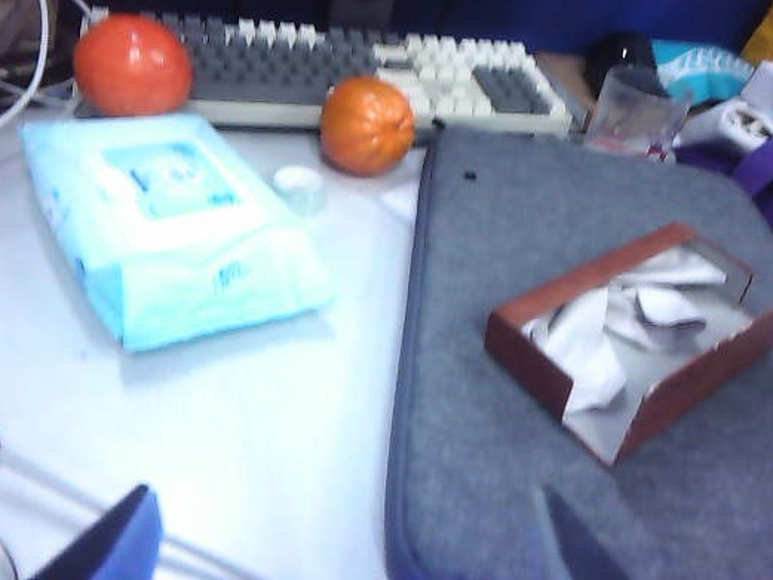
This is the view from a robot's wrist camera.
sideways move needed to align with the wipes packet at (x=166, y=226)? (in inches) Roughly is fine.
5 in left to line up with the wipes packet at (x=166, y=226).
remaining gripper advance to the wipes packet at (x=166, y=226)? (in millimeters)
Approximately 264 mm.
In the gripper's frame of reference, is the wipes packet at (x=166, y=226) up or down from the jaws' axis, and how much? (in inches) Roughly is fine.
The TCP, moving up or down in gripper coordinates to center on the wipes packet at (x=166, y=226), needs to go 4 in down.
